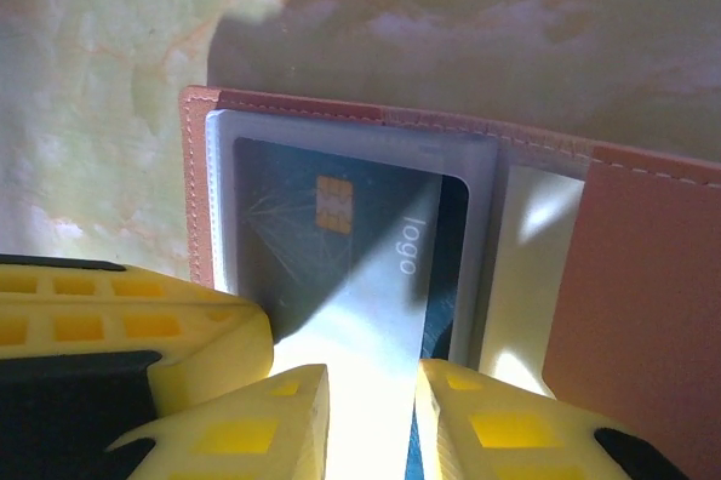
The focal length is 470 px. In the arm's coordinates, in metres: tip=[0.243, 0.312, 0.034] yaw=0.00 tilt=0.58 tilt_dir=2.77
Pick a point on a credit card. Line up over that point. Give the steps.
Credit card: at (338, 236)
Spot straight below the gripper: (386, 370)
Offset right in the picture ≈ -0.010 m
Offset up in the picture ≈ 0.028 m
Picture right, in the arm's axes = (cos(yaw), sin(yaw)) = (cos(0.00), sin(0.00)) = (1.000, 0.000)
Picture up, in the arm's axes = (-sin(yaw), cos(yaw)) = (0.000, 1.000)
Move = offset right × picture right + offset up × picture up = -0.010 × (1.000, 0.000) + 0.028 × (0.000, 1.000) = (-0.010, 0.028) m
Goal = tip + move = (0.243, 0.312) + (-0.010, 0.028) = (0.233, 0.340) m
Distance to move = √((-0.010)² + 0.028²) = 0.030 m
Lined up before the move (within 0.02 m)? 0.030 ≥ 0.02, so no
